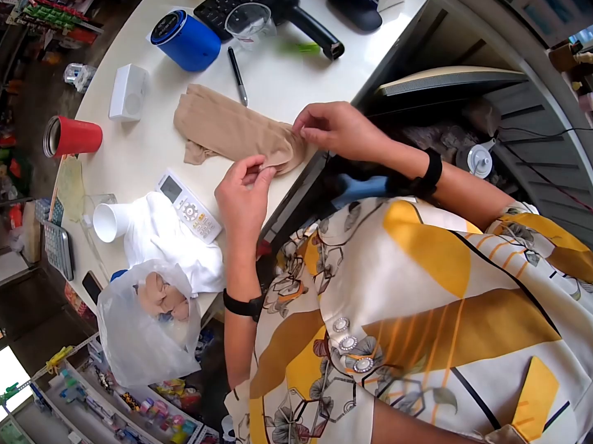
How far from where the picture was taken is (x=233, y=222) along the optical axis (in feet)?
1.115

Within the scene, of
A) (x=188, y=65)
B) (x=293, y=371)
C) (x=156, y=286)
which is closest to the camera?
(x=293, y=371)

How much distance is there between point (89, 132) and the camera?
15.96 inches

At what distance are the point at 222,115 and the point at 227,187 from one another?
14.6 centimetres

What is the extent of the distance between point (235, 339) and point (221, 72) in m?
0.454

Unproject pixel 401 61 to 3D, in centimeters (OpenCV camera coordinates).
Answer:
(41.2, -61.1, 76.6)

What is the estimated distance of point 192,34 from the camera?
1.030 ft

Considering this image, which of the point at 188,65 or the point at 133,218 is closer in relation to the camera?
the point at 188,65

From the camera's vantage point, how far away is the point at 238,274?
347 millimetres

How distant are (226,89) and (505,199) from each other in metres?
0.473

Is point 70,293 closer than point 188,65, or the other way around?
point 188,65

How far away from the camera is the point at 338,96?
385mm

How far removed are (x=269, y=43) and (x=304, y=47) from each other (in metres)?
0.065

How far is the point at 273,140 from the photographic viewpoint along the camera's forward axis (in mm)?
378

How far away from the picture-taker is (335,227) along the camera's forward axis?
1.056 ft

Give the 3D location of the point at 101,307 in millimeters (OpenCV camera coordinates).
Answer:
(-336, 148, 327)

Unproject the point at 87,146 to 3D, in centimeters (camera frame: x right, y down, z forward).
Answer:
(-47.1, -18.2, 41.6)

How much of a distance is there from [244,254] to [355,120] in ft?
0.773

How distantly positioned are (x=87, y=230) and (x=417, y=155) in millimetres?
731

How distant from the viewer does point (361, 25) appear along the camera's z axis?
33.8 cm

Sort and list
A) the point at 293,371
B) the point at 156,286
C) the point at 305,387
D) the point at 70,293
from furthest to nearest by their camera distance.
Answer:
the point at 70,293 > the point at 156,286 > the point at 293,371 > the point at 305,387

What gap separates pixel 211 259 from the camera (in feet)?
1.364

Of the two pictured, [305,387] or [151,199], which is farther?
[151,199]
